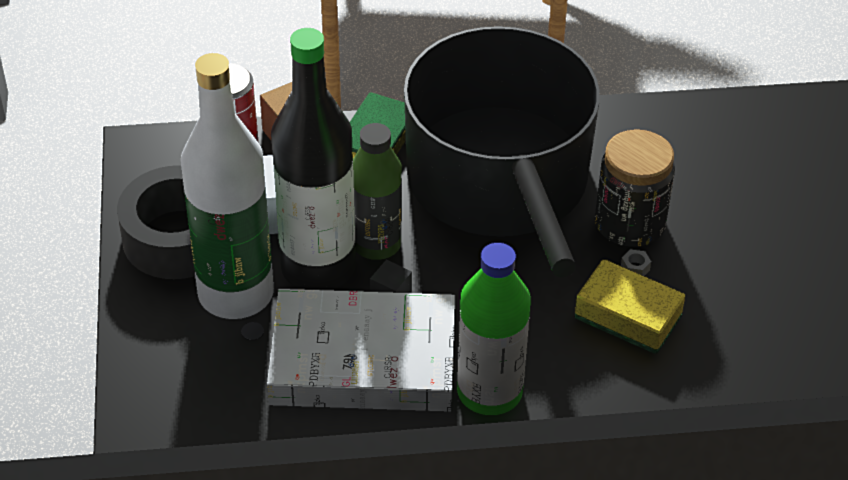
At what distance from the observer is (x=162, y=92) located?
3170 millimetres

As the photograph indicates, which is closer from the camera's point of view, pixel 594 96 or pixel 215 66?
pixel 215 66

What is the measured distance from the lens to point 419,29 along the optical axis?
3.296 m

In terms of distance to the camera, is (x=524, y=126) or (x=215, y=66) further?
(x=524, y=126)

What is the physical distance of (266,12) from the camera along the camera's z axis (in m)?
3.325

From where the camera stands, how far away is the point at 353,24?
3.303 metres

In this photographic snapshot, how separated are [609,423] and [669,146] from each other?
2.059 ft

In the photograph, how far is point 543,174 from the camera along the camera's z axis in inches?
68.76

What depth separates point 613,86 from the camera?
10.477 ft

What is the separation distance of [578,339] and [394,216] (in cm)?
22.0

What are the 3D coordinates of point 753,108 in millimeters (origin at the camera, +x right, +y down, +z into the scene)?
(366, -146, 1939)

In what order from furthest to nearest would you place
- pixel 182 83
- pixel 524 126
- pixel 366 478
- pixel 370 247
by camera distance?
pixel 182 83, pixel 524 126, pixel 370 247, pixel 366 478

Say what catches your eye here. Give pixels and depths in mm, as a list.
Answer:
- bottle [226, 201]: 1603 mm

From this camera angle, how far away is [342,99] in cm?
316.2

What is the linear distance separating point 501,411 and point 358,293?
0.185 metres

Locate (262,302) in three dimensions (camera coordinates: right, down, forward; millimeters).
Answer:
(-160, 62, 1727)

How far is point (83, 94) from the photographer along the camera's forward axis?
10.380 ft

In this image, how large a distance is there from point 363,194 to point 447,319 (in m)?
0.149
